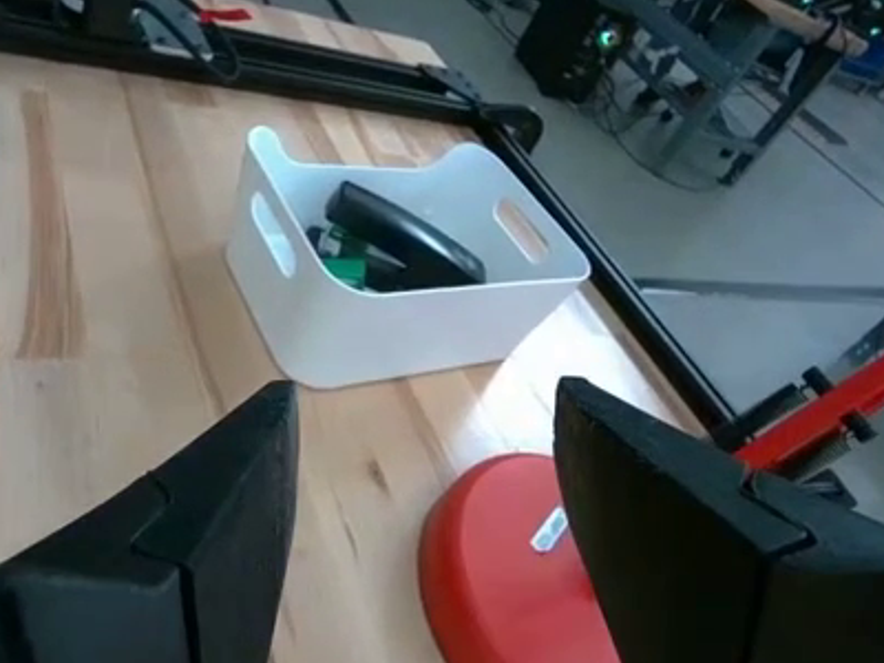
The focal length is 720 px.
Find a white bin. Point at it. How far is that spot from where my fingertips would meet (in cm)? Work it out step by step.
Where the fingertips would meet: at (443, 419), depth ≈ 10.9 cm
White bin: at (345, 334), depth ≈ 36.2 cm
Forward = object depth - fingertip depth = 36.2 - 10.9 = 25.3 cm
Right of the fingertips ≈ -2.4 cm
Down from the fingertips ≈ 0.1 cm
Total distance = √(forward² + right² + down²) = √(25.3² + (-2.4)² + 0.1²) = 25.4 cm
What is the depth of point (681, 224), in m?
3.04
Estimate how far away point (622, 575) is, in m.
0.09
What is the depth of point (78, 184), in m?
0.44
